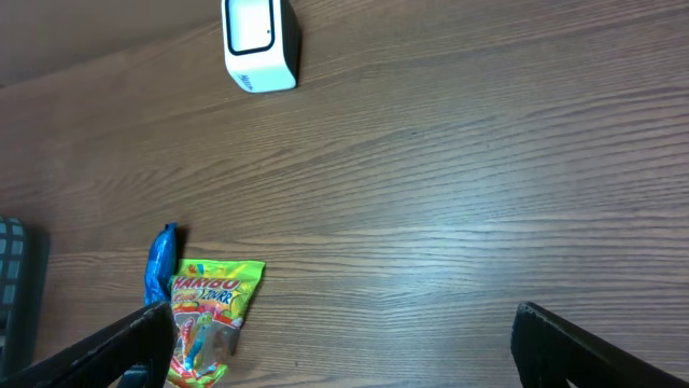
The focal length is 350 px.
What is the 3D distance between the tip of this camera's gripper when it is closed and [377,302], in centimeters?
31.7

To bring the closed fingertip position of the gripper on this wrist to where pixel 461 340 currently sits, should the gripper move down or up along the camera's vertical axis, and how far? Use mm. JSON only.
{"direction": "down", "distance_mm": 118}

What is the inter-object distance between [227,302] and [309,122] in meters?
0.25

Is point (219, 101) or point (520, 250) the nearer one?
point (520, 250)

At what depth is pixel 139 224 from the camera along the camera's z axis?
541 millimetres

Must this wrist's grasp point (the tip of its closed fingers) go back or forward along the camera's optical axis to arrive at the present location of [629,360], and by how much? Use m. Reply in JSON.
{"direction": "back", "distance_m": 0.032}

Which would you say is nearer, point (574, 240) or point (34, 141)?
point (574, 240)

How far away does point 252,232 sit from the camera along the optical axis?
0.47 meters

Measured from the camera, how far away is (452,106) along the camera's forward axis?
0.42 meters

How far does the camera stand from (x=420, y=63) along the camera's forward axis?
44.6 cm

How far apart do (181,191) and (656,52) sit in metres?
0.61

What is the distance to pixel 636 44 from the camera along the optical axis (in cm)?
36.7

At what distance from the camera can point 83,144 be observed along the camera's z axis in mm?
632

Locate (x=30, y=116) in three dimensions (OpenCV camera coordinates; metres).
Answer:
(-0.637, -0.154, 0.709)

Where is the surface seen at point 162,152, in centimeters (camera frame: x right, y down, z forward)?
(-29.0, -6.4, 56.2)

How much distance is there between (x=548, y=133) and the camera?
1.234ft

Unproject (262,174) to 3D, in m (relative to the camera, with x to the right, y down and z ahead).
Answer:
(-0.110, -0.025, 0.487)

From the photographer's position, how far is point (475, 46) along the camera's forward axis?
42.7 centimetres

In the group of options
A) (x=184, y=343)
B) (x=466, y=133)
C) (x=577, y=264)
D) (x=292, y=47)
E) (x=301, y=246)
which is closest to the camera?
(x=577, y=264)

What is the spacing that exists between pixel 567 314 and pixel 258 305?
343 millimetres

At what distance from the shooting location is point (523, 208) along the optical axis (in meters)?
0.37

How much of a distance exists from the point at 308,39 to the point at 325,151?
0.598 feet

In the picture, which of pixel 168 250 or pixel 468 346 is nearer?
pixel 468 346

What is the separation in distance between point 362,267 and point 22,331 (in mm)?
558

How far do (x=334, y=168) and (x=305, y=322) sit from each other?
19.3 centimetres

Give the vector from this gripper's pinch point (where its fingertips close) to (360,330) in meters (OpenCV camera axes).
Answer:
(0.022, 0.121, 0.300)

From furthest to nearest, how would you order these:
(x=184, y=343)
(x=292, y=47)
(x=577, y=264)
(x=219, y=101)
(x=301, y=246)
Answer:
1. (x=219, y=101)
2. (x=292, y=47)
3. (x=301, y=246)
4. (x=184, y=343)
5. (x=577, y=264)
